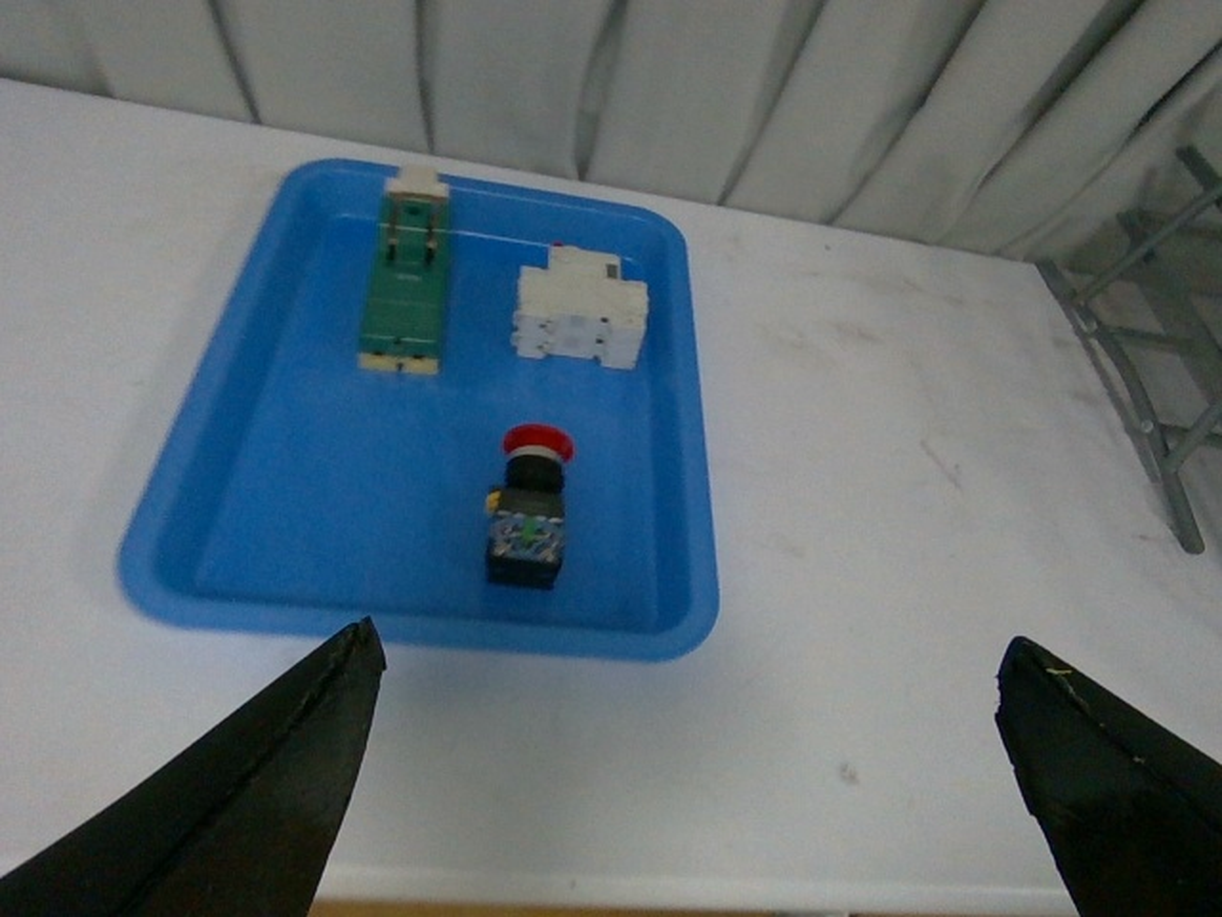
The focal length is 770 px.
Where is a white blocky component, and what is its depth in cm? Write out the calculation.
Position in the image: (579, 310)
Edge pixels: (518, 297), (645, 314)
Size in pixels = √((645 - 518)² + (314 - 297)²) = 128 px
Physical size ≈ 7.3 cm
Distance from the camera = focal length × physical size / size in pixels = 770 × 7.3 / 128 = 43.9 cm
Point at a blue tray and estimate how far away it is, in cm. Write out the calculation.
Position in the image: (316, 491)
Edge pixels: (192, 387), (702, 426)
Size in pixels = √((702 - 192)² + (426 - 387)²) = 511 px
Physical size ≈ 25.7 cm
Distance from the camera = focal length × physical size / size in pixels = 770 × 25.7 / 511 = 38.7 cm
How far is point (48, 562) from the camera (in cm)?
33.4
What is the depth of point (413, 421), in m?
0.42
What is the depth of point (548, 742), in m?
0.33
